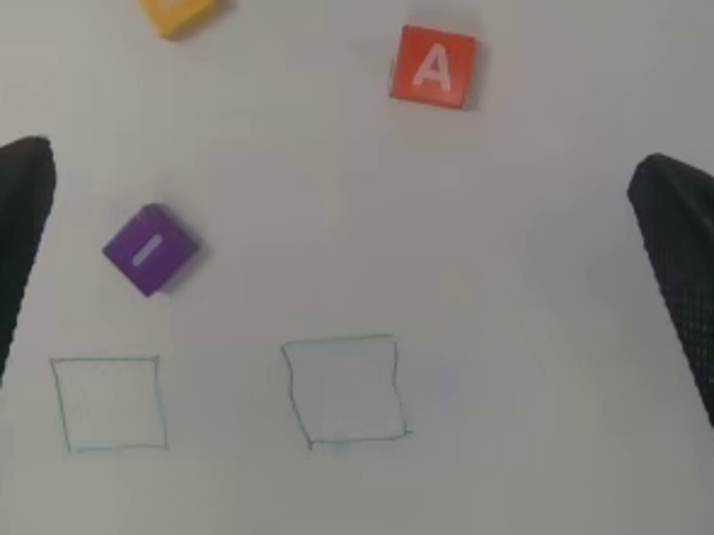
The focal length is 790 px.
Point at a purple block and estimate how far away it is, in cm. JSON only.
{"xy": [153, 245], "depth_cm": 34.3}
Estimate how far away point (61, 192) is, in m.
0.363
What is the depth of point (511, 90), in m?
0.332
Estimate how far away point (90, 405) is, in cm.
37.0
